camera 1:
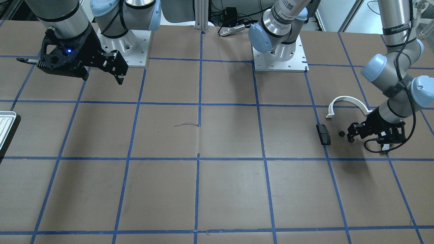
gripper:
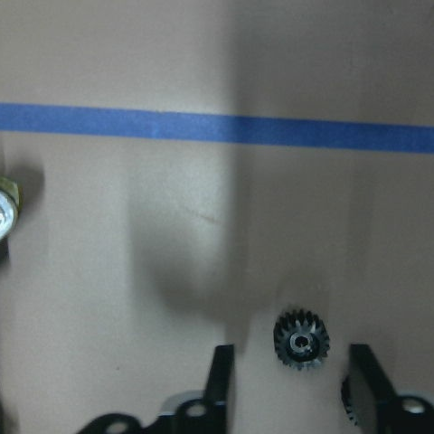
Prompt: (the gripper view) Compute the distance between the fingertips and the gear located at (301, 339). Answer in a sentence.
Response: From the end effector fingertips to the gear located at (301, 339) it is 0.012 metres.

